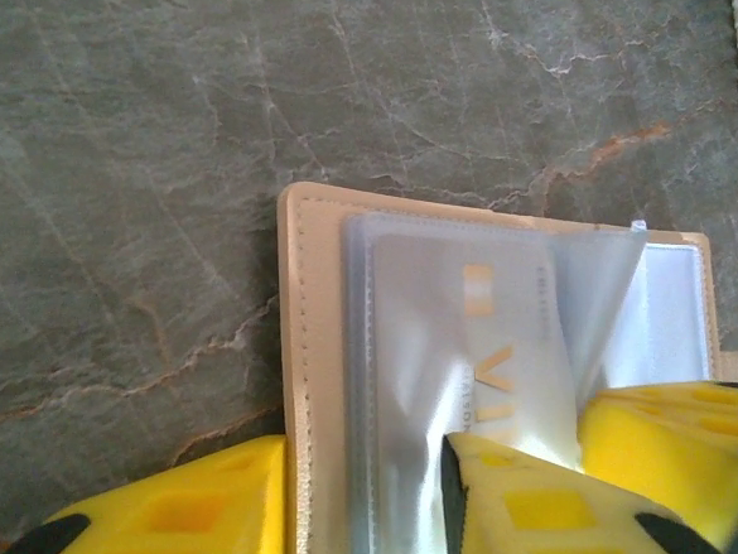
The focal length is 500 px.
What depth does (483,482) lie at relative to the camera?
70 millimetres

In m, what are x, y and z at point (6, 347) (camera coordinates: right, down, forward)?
(-0.054, 0.011, 0.074)

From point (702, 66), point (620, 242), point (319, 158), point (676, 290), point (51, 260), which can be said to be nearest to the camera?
point (51, 260)

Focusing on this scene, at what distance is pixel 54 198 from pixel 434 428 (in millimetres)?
79

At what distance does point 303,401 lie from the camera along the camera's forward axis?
8.7 cm

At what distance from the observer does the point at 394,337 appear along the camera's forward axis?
9.5cm

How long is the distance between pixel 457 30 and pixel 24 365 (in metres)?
0.122

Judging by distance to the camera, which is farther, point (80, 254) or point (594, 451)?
point (594, 451)

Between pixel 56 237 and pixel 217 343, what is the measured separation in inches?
1.23

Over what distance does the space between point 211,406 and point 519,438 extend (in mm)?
67

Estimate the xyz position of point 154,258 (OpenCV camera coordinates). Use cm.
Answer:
(-3.7, -0.3, 8.6)

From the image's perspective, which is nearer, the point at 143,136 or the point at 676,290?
the point at 143,136

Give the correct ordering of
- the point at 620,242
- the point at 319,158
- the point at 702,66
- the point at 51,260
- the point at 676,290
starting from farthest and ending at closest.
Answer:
the point at 702,66 > the point at 676,290 > the point at 620,242 > the point at 319,158 > the point at 51,260

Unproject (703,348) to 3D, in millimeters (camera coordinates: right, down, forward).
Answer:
(113, 24, 166)

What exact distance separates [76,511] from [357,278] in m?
0.056

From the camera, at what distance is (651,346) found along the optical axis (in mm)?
149

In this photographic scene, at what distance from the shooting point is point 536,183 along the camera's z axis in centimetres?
14.1

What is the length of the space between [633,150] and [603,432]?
102mm

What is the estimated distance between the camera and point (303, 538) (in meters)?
0.085

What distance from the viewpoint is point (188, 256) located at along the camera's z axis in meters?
0.089

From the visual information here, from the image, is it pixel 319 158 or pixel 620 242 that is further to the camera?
pixel 620 242

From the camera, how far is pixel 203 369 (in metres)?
0.088

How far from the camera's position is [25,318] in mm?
75
